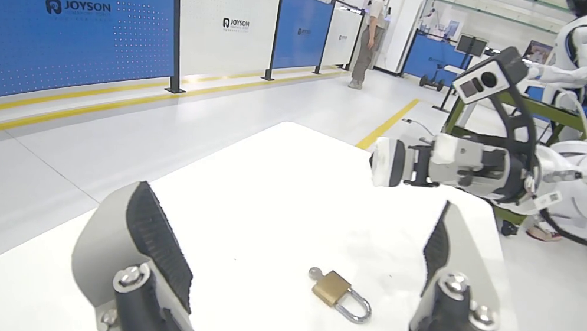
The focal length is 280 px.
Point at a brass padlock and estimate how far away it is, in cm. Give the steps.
Position in the image: (330, 288)
Opposite edges: (309, 271), (369, 318)
Apparent size = √((369 − 309)² + (318 − 271)²) = 76 px
Real size ≈ 9.5 cm
Depth = focal length × real size ÷ apparent size = 280 × 9.5 ÷ 76 = 35.0 cm
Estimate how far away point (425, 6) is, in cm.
431.7
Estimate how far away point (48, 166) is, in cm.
137.2
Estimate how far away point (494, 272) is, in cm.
47.1
